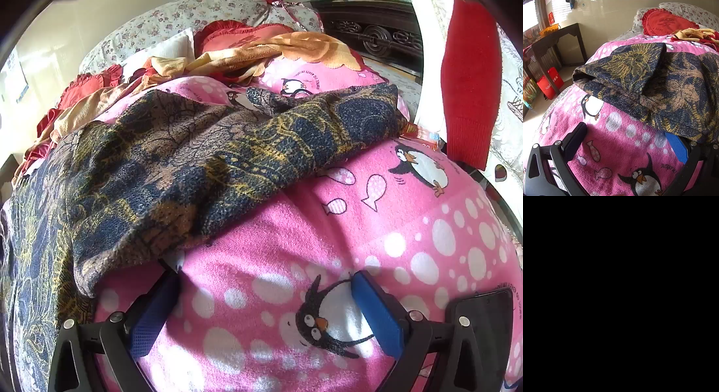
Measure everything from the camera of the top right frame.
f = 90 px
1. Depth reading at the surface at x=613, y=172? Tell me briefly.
0.072 meters from the camera.
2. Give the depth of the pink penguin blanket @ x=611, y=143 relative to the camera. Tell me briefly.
Depth: 0.091 meters.
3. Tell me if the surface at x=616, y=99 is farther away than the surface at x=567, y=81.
Nope
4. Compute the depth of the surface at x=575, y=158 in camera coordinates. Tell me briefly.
The depth is 0.079 meters.
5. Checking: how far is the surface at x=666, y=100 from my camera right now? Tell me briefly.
Close to 0.104 meters.
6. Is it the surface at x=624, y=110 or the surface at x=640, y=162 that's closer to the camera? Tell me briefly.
The surface at x=640, y=162, I think.
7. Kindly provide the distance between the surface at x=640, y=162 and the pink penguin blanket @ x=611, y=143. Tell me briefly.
Just about 0.038 meters.
